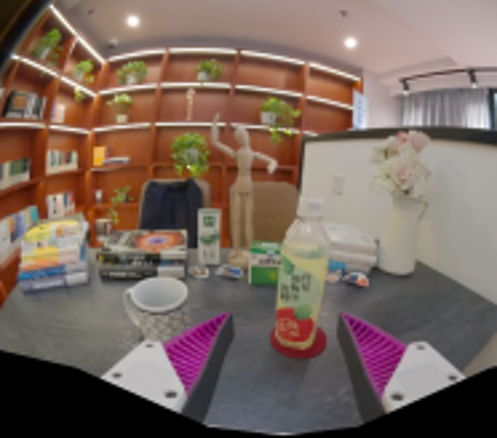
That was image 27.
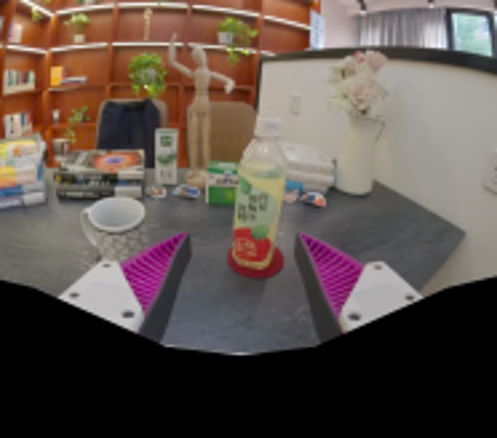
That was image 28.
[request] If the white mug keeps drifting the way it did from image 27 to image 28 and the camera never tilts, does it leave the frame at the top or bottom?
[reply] top
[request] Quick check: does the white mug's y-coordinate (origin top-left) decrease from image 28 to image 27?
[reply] no
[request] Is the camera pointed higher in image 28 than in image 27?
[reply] no
